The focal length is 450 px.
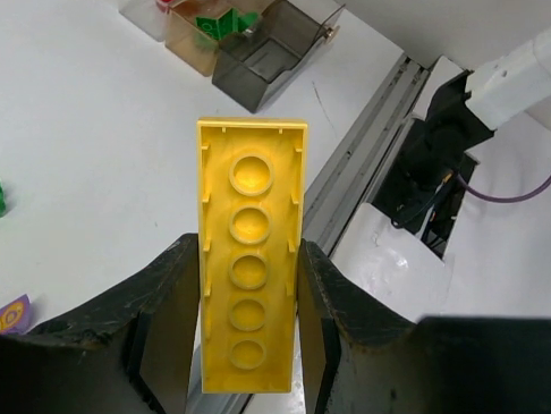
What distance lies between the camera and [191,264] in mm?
122

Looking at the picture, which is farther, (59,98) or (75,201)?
(59,98)

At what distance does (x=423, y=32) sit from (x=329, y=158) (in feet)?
1.196

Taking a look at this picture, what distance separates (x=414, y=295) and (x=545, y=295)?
8.65 inches

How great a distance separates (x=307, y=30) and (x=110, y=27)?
0.271 metres

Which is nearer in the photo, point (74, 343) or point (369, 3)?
point (74, 343)

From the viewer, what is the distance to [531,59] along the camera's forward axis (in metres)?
0.430

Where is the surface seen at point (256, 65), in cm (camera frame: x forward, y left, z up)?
(63.0, 2.7, 20.2)

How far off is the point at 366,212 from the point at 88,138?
1.110 feet

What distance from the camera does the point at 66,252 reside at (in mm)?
418

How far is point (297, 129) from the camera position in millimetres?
133

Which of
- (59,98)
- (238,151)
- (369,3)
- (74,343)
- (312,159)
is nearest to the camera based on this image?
(74,343)

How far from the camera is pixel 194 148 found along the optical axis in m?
0.527

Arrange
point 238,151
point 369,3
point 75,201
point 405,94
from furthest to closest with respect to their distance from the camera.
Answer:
point 369,3 > point 405,94 > point 75,201 > point 238,151

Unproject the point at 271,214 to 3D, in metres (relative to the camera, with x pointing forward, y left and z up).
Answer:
(0.139, 0.001, -0.002)

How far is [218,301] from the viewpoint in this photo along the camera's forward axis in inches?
3.55

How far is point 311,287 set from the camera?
109 mm

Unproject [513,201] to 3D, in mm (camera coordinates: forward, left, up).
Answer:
(661, -351, 9)

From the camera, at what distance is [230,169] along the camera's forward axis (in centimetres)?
13.1

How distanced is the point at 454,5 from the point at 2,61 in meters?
0.671

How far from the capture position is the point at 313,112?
62.3 cm

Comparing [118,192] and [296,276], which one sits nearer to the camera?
[296,276]
